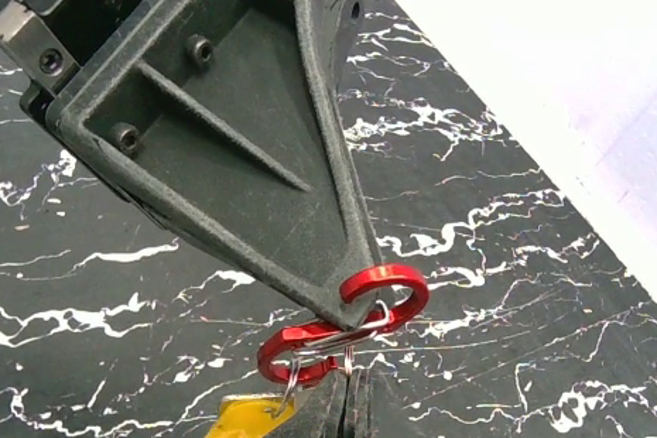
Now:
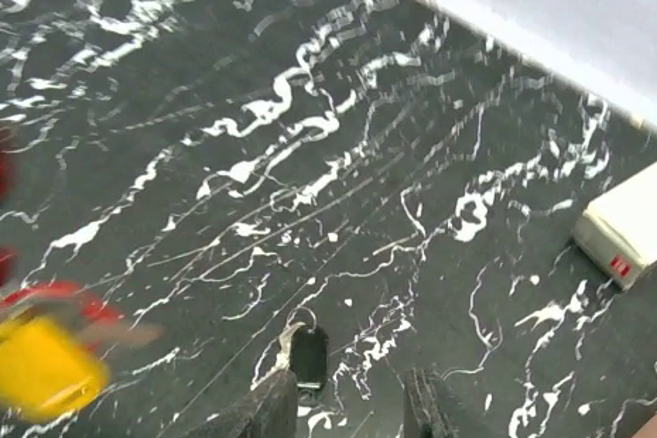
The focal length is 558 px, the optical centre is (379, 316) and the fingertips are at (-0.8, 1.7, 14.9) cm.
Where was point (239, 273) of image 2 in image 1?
[358, 369]
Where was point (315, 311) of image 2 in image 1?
[410, 433]
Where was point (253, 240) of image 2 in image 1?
[380, 347]
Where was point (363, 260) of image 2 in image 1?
[466, 408]
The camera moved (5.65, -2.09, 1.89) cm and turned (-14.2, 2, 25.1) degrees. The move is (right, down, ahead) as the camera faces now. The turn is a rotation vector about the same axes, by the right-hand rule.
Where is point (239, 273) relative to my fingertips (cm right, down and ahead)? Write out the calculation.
Match in image 1: (358, 369)
Lens distortion: small
Corrected for the turn = (358, 369) rotated by (14.2, -2, -25.1) degrees = (333, 243)
Shift in x = 333 - 239 = 94 px
Pixels from centre = 333 - 379 = -46 px
Depth = (focal length * move right - pixels from centre * move ahead) / shift = (558 * 5.65 - (-46) * 1.89) / 94 = (3152.7 - (-86.94)) / 94 = 3239.64 / 94 = 34.5 cm
Right of the camera = (x - centre x) * depth / focal length = (239 - 379) * 34.5 / 558 = -8.7 cm
Down from the camera = (y - centre y) * depth / focal length = (273 - 316) * 34.5 / 558 = -2.7 cm
From the fingertips = (right, down, depth) - fingertips = (-8.7, -2.7, 34.5) - (-0.8, 1.7, 14.9) = (-7.9, -4.4, 19.6) cm
Would closing now pinch that exact spot? no
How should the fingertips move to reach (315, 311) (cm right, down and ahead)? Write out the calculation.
Match in image 1: (410, 433)
Lens distortion: small
Corrected for the turn = (410, 433) rotated by (14.2, -2, -25.1) degrees = (407, 278)
Shift in x = 407 - 315 = 92 px
Pixels from centre = 407 - 379 = 28 px
Depth = (focal length * move right - pixels from centre * move ahead) / shift = (558 * 5.65 - 28 * 1.89) / 92 = (3152.7 - 52.92) / 92 = 3099.78 / 92 = 33.7 cm
Right of the camera = (x - centre x) * depth / focal length = (315 - 379) * 33.7 / 558 = -3.9 cm
Down from the camera = (y - centre y) * depth / focal length = (311 - 316) * 33.7 / 558 = -0.3 cm
From the fingertips = (right, down, depth) - fingertips = (-3.9, -0.3, 33.7) - (-0.8, 1.7, 14.9) = (-3.1, -2.0, 18.8) cm
Would closing now pinch that exact spot? no
